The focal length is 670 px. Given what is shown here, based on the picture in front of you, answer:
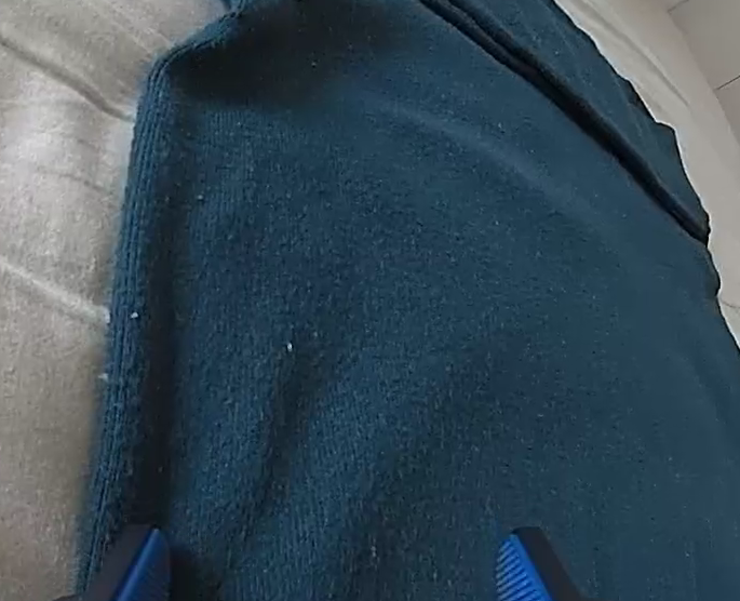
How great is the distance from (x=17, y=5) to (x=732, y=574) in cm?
38.7

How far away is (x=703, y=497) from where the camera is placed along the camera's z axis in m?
0.30

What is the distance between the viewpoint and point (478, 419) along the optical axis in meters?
0.20

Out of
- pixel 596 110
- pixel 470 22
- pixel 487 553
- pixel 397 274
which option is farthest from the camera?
pixel 596 110

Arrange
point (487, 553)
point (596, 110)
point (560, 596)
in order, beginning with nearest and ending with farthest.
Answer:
point (560, 596) → point (487, 553) → point (596, 110)

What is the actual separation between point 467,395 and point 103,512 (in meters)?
0.12

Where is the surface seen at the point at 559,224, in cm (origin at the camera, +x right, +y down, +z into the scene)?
(9.4, -3.9, 31.8)

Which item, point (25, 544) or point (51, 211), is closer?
point (25, 544)

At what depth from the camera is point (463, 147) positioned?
0.28 meters

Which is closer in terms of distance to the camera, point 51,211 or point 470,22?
point 51,211

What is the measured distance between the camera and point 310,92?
0.22 m

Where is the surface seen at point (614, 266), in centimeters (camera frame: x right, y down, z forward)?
(13.7, -2.1, 35.3)

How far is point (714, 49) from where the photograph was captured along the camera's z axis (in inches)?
85.32

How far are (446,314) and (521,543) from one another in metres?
0.12

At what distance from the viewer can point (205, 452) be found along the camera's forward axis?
0.13m

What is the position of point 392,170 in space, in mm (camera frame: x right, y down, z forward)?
(8, -46, 230)

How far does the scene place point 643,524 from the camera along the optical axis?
0.25 meters

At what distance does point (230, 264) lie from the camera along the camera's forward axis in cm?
15.9

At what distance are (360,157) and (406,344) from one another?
0.221 ft

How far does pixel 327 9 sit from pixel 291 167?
0.10 m

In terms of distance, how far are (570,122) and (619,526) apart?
0.890ft

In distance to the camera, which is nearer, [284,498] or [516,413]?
[284,498]

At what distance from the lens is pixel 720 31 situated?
7.086ft
